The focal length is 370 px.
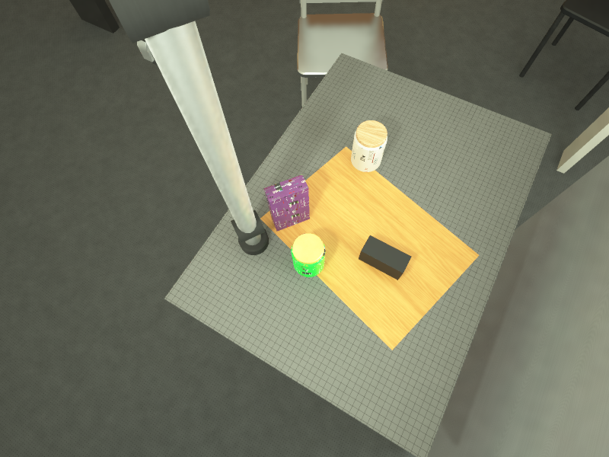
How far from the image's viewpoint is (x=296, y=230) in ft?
3.289

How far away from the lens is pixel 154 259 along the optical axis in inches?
74.83

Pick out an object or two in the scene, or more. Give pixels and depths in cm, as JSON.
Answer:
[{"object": "jar", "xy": [368, 145], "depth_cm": 95.4}, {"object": "box", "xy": [288, 202], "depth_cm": 88.0}]

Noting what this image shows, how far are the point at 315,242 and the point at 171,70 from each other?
0.578m

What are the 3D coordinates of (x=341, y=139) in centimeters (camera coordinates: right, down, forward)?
(11.2, -27.2, 111.8)

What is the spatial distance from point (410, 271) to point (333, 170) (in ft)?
1.183

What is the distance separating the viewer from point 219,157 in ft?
1.632

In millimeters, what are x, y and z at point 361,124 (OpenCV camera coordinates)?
(153, -276, 975)

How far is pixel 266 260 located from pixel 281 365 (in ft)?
0.861

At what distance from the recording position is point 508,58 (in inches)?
93.67

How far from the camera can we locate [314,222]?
1011mm

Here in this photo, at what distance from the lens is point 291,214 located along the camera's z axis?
94.5 cm

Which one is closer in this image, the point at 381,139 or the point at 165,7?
the point at 165,7

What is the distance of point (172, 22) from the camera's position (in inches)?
10.94

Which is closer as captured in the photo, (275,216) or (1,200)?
(275,216)

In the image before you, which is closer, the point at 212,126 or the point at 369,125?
the point at 212,126

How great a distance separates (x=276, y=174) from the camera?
3.525ft

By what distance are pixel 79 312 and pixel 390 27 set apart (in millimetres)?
2575
